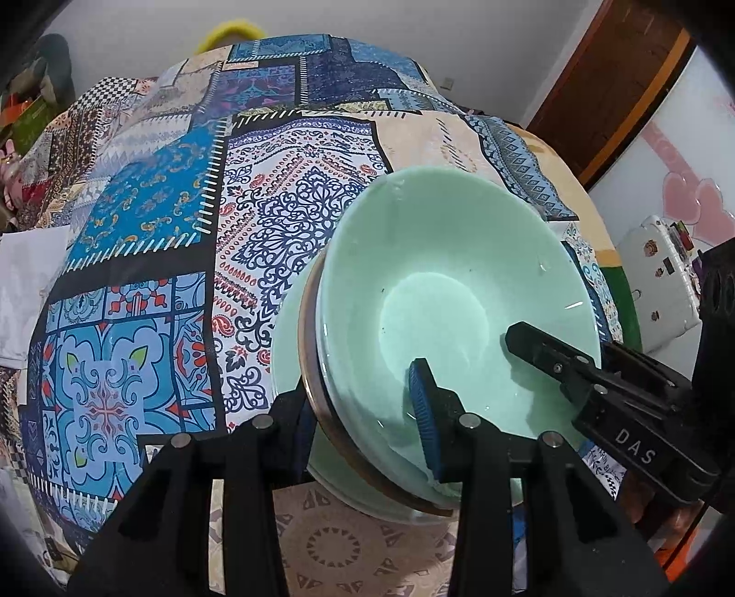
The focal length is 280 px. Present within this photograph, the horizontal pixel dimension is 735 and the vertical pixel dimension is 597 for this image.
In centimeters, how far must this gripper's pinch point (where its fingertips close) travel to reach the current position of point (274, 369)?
4.7

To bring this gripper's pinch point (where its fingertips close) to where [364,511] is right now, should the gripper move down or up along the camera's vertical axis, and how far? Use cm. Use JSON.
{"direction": "down", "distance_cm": 7.1}

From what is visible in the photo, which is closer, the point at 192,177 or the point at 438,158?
the point at 192,177

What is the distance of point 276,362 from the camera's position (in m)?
0.135

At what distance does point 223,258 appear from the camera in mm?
189

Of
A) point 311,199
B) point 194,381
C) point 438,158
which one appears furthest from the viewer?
point 438,158

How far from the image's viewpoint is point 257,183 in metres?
0.227

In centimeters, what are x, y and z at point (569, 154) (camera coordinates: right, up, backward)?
(142.1, 100.7, -142.4)

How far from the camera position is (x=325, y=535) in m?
0.115

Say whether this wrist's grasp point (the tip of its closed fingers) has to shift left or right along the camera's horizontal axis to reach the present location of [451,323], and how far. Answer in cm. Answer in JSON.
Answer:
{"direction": "right", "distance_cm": 4.4}

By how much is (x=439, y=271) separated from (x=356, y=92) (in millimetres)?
461

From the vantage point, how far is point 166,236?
0.187 metres

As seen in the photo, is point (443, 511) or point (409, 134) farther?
point (409, 134)

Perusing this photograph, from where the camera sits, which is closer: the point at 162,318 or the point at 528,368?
the point at 528,368

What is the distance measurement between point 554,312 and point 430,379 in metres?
0.092

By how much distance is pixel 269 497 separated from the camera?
53 millimetres

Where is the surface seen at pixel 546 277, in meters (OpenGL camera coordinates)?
(0.102, 0.011, -0.139)

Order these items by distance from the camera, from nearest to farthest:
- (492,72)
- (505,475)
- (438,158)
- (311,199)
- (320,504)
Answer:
(505,475)
(320,504)
(311,199)
(438,158)
(492,72)

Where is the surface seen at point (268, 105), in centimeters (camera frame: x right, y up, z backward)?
(-18.0, 34.4, -40.0)

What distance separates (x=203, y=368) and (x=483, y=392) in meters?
0.167

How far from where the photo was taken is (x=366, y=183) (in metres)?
0.242

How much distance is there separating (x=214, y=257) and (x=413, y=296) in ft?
0.489

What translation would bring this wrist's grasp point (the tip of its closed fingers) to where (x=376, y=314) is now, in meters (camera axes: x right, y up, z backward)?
(0.004, 0.026, 0.000)

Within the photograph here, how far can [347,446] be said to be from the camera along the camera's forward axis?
77mm

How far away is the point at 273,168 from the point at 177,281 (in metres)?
0.134

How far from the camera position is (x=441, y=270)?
0.152 metres
